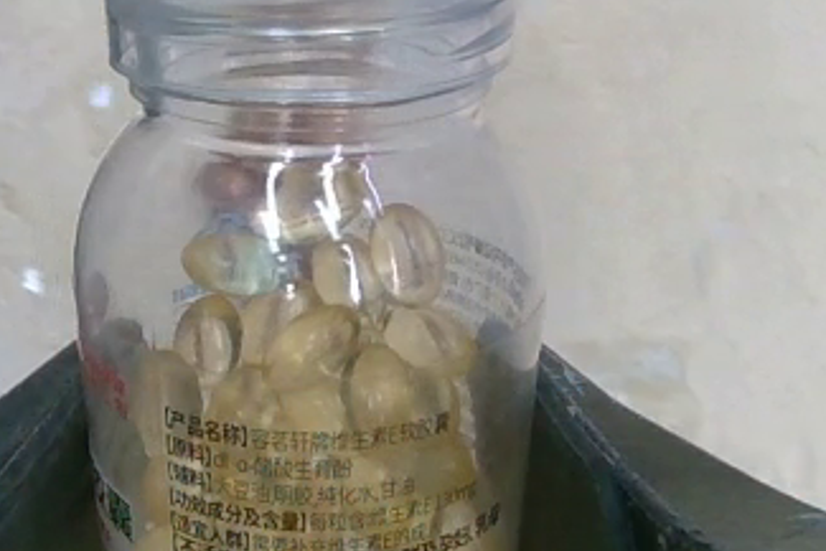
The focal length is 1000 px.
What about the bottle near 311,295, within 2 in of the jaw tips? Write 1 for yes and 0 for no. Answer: 0
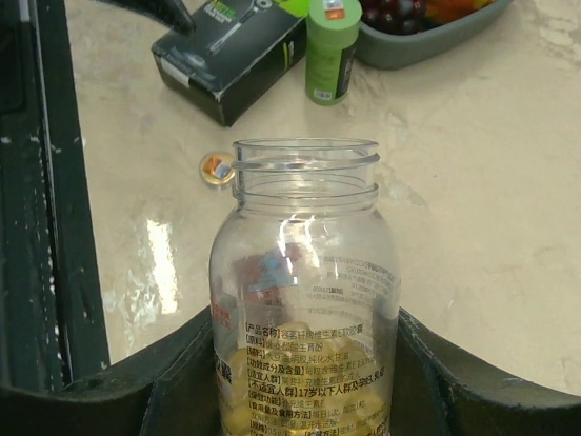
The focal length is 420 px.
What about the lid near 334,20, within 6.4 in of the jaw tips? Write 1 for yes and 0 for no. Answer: 0
